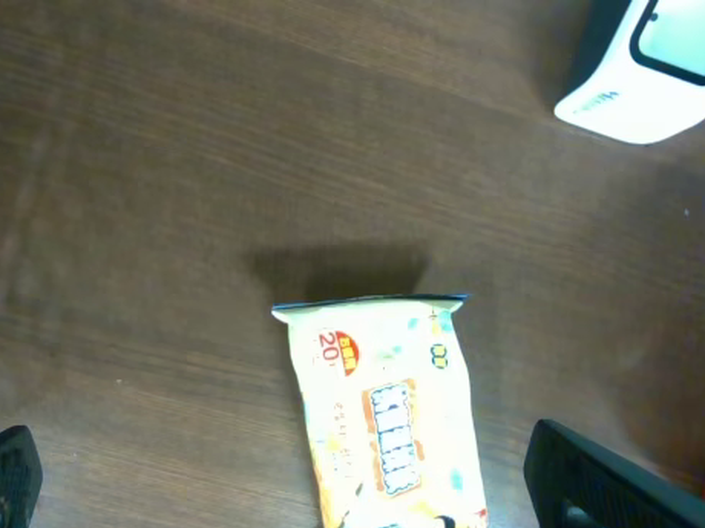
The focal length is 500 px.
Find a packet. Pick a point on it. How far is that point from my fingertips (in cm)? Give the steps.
Where the fingertips would meet: pixel (281, 452), depth ≈ 9.5 cm
Packet: pixel (379, 361), depth ≈ 34.2 cm
Ahead = object depth − fingertip depth = 34.2 − 9.5 = 24.7 cm
Right of the fingertips ≈ 6.5 cm
Down from the fingertips ≈ 2.5 cm
Straight-line distance = √(ahead² + right² + down²) = √(24.7² + 6.5² + 2.5²) = 25.7 cm
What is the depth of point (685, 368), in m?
0.41
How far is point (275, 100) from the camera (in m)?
0.37
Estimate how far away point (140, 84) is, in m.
0.36
